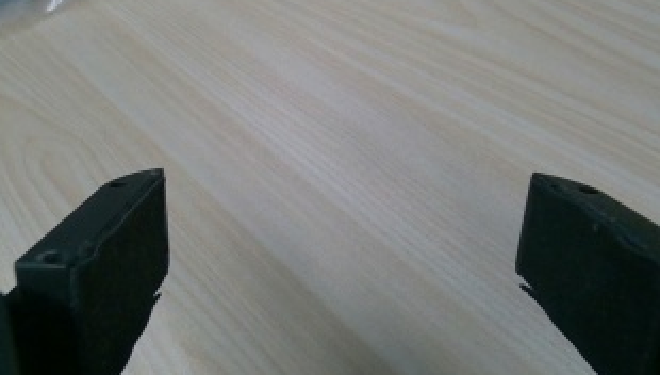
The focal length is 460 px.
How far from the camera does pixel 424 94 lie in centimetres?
18.6

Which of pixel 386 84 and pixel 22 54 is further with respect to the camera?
pixel 22 54

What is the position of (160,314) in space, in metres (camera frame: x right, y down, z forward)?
(-0.056, 0.042, 0.152)

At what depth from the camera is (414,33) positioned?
202 mm

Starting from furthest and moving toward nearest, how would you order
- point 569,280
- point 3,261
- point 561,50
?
point 561,50
point 3,261
point 569,280

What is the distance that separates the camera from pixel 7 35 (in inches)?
8.84

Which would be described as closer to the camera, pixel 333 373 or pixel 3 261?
pixel 333 373

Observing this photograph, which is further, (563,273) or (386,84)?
(386,84)

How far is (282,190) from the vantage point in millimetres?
170

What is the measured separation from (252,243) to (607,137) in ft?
0.433

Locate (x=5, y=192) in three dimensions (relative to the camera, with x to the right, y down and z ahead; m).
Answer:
(-0.132, 0.002, 0.178)

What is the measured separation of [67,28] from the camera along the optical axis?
0.222 meters

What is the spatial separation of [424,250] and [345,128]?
0.056 meters

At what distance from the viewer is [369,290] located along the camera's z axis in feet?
0.495

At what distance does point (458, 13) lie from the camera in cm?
20.5

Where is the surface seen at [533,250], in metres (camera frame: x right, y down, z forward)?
(0.040, 0.012, 0.095)

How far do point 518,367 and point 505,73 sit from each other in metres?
0.110

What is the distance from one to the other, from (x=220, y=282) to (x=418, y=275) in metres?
0.065

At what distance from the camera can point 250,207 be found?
0.168 m

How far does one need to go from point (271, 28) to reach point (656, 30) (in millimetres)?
161

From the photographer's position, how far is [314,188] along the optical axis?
170mm

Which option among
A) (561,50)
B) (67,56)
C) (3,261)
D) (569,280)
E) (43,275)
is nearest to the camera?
(43,275)

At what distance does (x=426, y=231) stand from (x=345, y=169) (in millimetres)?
37
